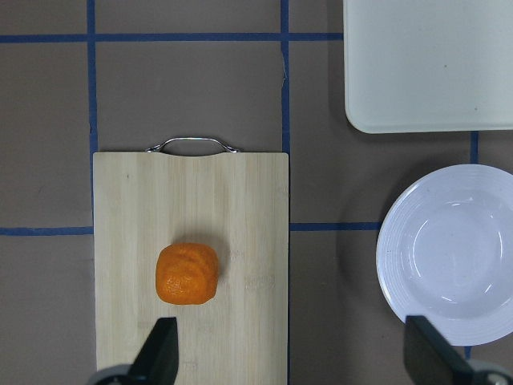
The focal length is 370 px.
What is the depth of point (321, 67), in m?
0.469
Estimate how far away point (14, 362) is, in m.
0.483
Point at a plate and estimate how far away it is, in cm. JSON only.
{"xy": [444, 252], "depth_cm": 47.5}
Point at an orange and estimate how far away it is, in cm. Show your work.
Location: (187, 266)
Edge pixels: (155, 273), (217, 273)
Size in pixels = 217 - 155 = 62 px
Physical size ≈ 6.7 cm
Depth = focal length × physical size / size in pixels = 370 × 6.7 / 62 = 40.0 cm
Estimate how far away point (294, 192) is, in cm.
47.5
